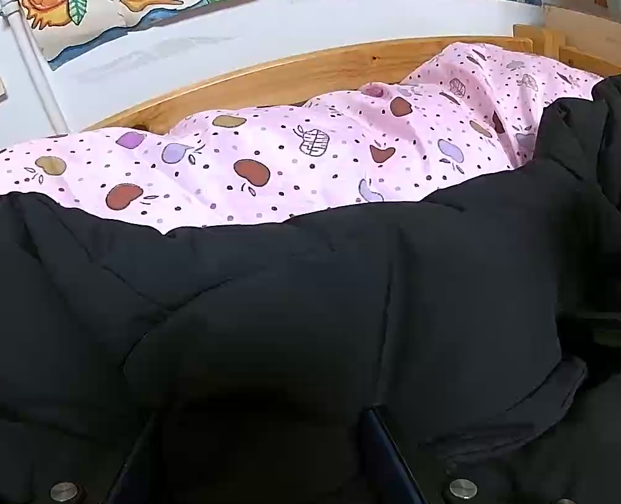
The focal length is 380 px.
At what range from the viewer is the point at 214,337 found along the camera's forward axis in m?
0.093

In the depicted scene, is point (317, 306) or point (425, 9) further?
point (425, 9)

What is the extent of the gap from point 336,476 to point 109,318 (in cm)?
7.4

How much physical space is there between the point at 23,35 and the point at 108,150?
327 millimetres

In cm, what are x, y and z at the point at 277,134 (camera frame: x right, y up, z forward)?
(-1.5, 5.9, 18.7)

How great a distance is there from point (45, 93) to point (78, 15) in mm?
105

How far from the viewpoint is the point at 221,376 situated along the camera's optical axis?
0.291ft

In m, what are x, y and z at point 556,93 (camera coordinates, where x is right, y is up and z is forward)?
(0.192, 0.131, 0.236)

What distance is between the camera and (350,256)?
0.108 metres

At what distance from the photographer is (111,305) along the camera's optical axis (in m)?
0.098

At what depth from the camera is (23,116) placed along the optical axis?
0.357 meters

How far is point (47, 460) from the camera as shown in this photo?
6.9 centimetres

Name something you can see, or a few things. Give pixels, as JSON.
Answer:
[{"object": "large black puffer jacket", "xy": [268, 283]}, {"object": "pink apple-print quilt", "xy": [268, 165]}]

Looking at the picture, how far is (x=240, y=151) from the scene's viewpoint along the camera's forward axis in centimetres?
17.7

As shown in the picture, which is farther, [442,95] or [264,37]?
[264,37]

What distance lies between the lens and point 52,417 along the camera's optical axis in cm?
7.6

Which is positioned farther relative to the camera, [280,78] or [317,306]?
[280,78]
